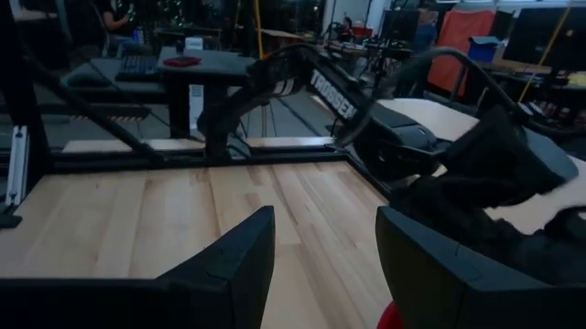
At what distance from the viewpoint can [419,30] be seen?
434.0 centimetres

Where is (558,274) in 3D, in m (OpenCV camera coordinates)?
(0.182, 0.075, 0.205)

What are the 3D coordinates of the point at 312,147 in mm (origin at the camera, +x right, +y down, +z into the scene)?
(52, -56, 888)

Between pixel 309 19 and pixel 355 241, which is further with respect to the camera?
pixel 309 19

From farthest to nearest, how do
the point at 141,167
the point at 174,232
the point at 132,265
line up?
the point at 141,167, the point at 174,232, the point at 132,265

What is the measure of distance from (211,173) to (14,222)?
1.176 feet

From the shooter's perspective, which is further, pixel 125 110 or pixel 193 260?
pixel 125 110

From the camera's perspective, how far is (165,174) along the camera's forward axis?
69.0 centimetres

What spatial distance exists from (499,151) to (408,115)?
3.645 ft

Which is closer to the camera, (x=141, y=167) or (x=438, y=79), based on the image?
(x=141, y=167)

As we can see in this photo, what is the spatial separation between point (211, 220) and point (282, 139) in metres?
0.432

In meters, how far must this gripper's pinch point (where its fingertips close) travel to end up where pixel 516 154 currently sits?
0.198

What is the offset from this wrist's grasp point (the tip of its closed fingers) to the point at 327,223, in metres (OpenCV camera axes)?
(0.053, 0.095, 0.482)

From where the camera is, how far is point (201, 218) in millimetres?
558

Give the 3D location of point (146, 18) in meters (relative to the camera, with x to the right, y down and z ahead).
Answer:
(-1.955, -1.938, 3.869)

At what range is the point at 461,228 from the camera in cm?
26.4

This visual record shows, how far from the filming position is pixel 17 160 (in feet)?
1.801

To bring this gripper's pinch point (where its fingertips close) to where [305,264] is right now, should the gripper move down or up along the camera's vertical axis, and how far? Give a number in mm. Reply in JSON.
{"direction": "down", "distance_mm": 141}

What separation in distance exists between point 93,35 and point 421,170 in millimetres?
4826

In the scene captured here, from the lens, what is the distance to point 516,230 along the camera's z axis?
25.1cm

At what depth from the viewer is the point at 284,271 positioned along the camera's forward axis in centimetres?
46.4

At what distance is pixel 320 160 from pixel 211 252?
0.780 metres

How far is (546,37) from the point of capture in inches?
87.77

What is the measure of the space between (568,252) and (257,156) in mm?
661

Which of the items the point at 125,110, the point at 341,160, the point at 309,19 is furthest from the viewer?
the point at 309,19

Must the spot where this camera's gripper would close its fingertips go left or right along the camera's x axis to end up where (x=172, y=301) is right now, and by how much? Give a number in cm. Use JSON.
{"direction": "left", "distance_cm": 2.6}

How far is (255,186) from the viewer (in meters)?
0.684
